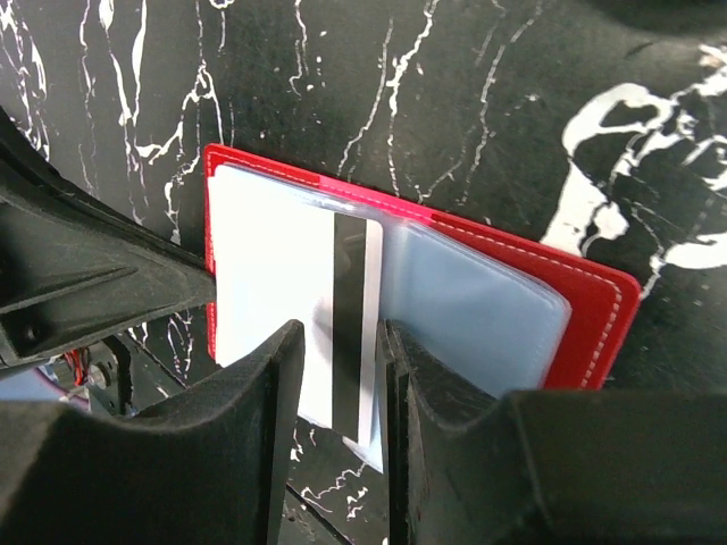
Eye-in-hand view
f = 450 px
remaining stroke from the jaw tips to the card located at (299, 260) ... 0.02 meters
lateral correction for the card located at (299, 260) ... Left
